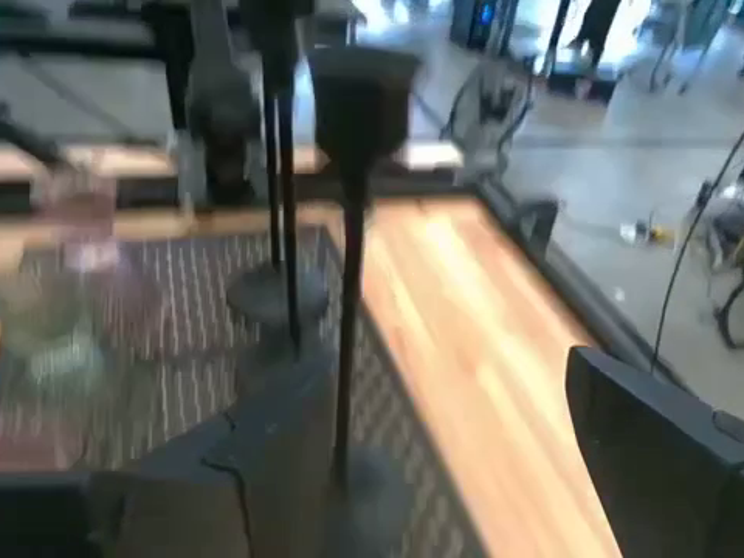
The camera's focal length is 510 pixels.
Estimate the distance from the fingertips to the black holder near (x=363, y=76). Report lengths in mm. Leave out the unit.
69
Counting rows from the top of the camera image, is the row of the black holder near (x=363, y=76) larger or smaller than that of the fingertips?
smaller
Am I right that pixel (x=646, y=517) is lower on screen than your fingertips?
yes
